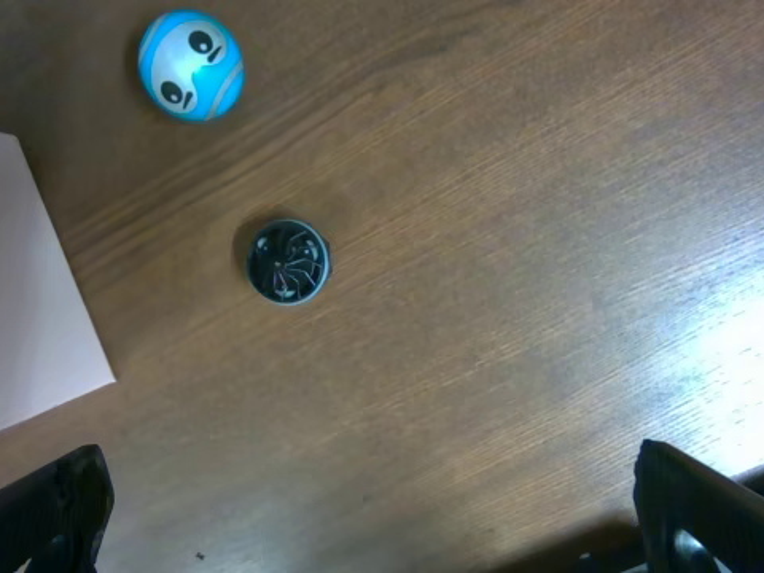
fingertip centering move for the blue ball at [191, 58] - 92 mm left and 67 mm up
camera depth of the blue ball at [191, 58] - 279 mm
